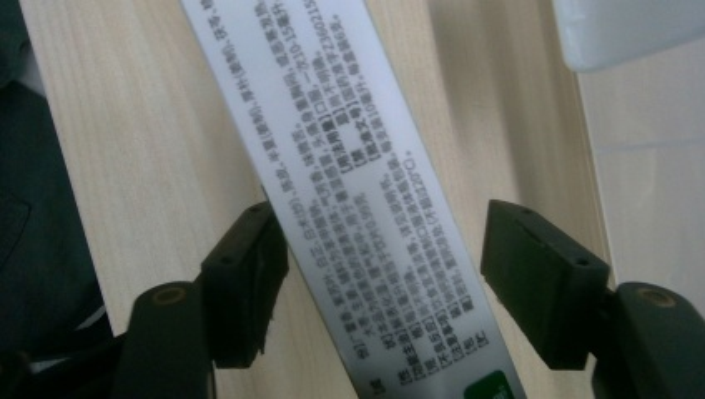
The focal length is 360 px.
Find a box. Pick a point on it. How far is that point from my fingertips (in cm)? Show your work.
Where the fingertips would meet: pixel (380, 220), depth ≈ 11.2 cm
Box: pixel (333, 150), depth ≈ 5.7 cm
Forward = object depth − fingertip depth = 5.7 − 11.2 = -5.5 cm
Right of the fingertips ≈ -1.2 cm
Down from the fingertips ≈ -1.4 cm
Distance = √(forward² + right² + down²) = √((-5.5)² + (-1.2)² + (-1.4)²) = 5.8 cm
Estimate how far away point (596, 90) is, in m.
0.15
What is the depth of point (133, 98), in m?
0.14
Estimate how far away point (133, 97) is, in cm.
14.4
